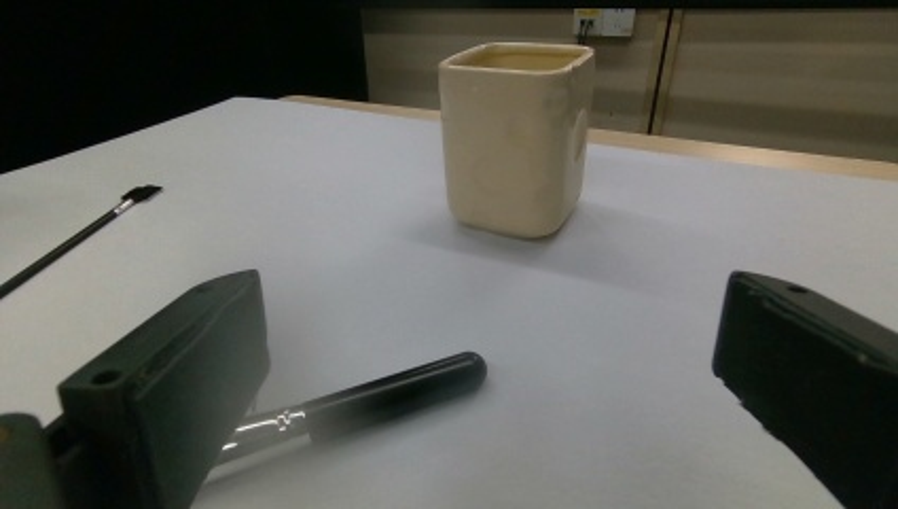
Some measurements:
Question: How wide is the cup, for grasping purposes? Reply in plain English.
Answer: Around 9.1 cm, I'd say.

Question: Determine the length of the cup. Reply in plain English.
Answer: It's 13.4 cm long.

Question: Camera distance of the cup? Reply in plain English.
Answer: Depth: 25.0 cm.

